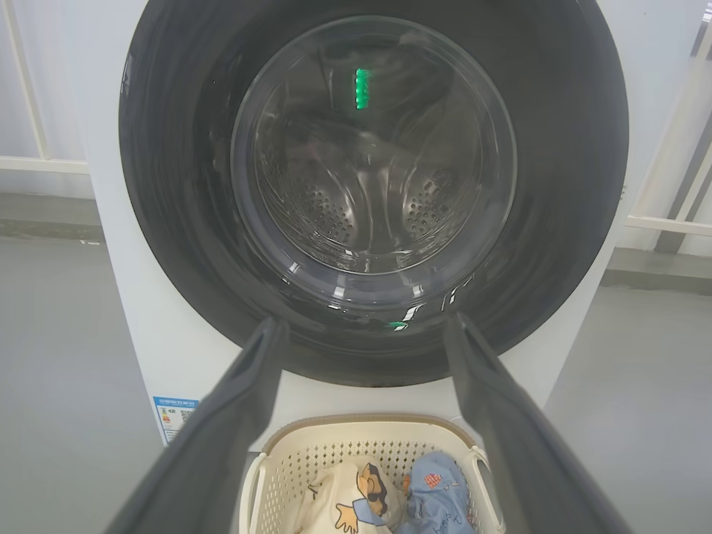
Query: what's the real distance the steel drum near (361, 207) to the point at (152, 194)
(A) 71 mm (B) 152 mm (C) 104 mm (D) 221 mm
Result: (D) 221 mm
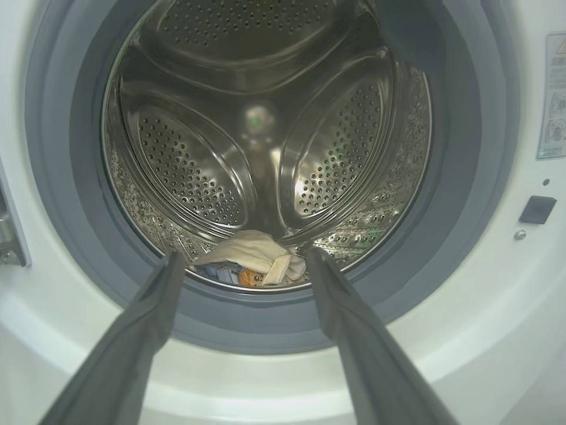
Query: what's the real distance the steel drum near (207, 166) to the point at (201, 36)
(A) 210 mm (B) 313 mm
Result: (A) 210 mm
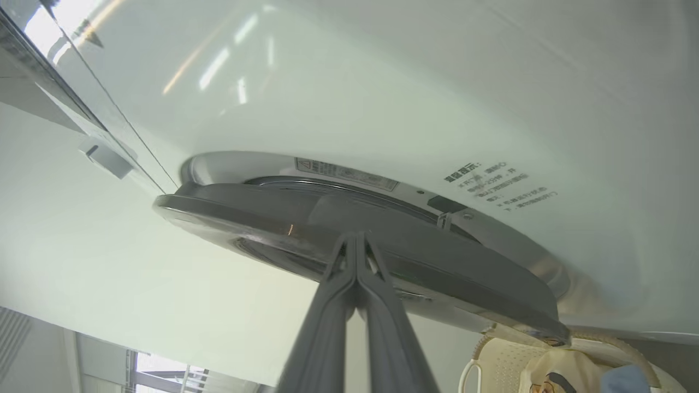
Query: what's the real distance the point at (511, 374) to the point at (627, 350)
(A) 199 mm (B) 344 mm (C) 594 mm
Result: (A) 199 mm
